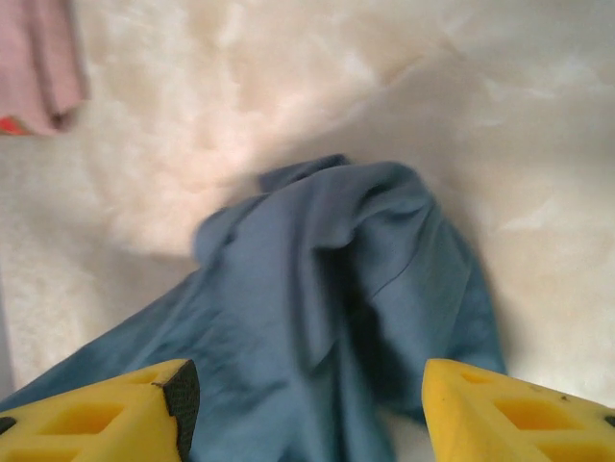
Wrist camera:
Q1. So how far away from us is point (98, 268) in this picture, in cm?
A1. 35.4

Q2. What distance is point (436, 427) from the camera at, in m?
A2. 0.085

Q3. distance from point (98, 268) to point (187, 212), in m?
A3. 0.154

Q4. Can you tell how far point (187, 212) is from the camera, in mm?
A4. 262

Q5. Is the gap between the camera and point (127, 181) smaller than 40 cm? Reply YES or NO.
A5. YES

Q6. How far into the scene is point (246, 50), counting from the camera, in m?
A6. 0.210

